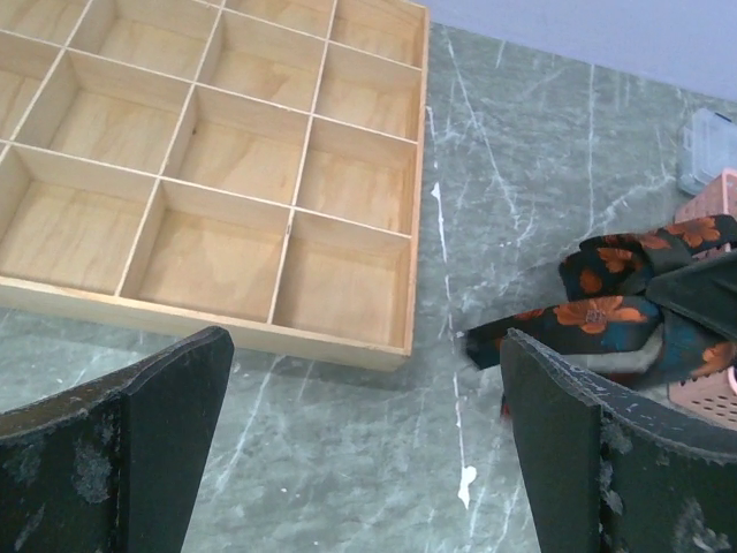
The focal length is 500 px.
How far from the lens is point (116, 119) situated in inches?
18.44

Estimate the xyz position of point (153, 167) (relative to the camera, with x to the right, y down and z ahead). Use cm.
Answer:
(-19.6, -9.9, 45.9)

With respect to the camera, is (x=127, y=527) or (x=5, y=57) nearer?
(x=127, y=527)

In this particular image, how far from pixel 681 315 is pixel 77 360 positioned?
16.16 inches

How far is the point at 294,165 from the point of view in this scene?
1.638ft

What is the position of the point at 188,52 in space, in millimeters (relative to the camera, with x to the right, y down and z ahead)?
(-188, -234, 522)

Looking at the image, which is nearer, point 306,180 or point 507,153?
point 306,180

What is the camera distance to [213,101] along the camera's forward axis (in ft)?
1.544

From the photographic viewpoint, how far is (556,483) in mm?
100

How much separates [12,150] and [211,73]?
0.204m

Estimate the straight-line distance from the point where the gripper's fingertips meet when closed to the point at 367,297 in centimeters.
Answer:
31.0

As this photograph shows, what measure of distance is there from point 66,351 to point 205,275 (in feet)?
0.384

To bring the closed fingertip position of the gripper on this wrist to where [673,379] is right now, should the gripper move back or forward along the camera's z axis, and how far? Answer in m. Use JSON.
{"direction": "forward", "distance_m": 0.136}

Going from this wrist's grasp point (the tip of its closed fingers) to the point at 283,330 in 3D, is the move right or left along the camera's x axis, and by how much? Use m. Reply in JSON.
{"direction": "left", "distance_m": 0.062}

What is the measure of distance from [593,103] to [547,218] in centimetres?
24.1

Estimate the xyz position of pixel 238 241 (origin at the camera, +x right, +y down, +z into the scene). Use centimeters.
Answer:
(-11.6, -3.2, 45.0)

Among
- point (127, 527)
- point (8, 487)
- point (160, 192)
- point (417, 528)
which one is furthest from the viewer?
point (160, 192)

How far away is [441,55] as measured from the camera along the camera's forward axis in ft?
2.117

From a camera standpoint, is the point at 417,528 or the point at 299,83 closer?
the point at 417,528

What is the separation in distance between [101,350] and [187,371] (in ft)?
1.028

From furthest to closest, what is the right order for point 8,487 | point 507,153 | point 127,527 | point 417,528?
point 507,153 → point 417,528 → point 127,527 → point 8,487

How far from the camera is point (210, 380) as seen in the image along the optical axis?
133mm

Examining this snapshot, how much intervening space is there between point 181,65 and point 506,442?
48.7 centimetres

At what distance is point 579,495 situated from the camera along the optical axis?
0.287 ft

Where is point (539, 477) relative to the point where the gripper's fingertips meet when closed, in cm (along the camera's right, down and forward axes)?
(4.1, 2.8, -3.8)

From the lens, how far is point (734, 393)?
0.429 m

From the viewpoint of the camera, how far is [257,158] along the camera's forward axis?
492 millimetres
